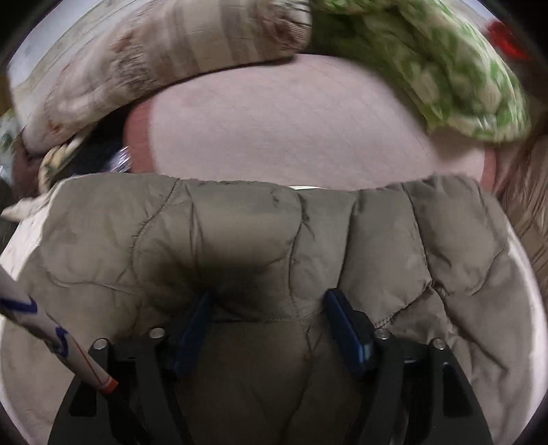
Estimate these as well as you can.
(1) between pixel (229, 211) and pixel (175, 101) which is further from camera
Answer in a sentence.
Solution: Depth comparison of pixel (229, 211) and pixel (175, 101): the farther is pixel (175, 101).
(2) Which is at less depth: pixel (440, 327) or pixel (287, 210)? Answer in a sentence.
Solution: Measured from the camera, the closer of pixel (440, 327) and pixel (287, 210) is pixel (440, 327).
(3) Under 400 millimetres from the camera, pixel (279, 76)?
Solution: yes
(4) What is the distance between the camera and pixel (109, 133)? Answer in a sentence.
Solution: Pixel (109, 133) sits 325 millimetres from the camera.
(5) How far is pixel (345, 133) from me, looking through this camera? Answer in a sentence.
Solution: Looking through the camera, pixel (345, 133) is about 235 millimetres away.
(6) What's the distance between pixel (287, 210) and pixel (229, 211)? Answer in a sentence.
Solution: Pixel (229, 211) lies at a distance from pixel (287, 210) of about 36 millimetres.
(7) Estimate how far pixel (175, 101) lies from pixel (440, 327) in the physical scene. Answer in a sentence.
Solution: As the crow flies, pixel (440, 327) to pixel (175, 101) is 379 millimetres.
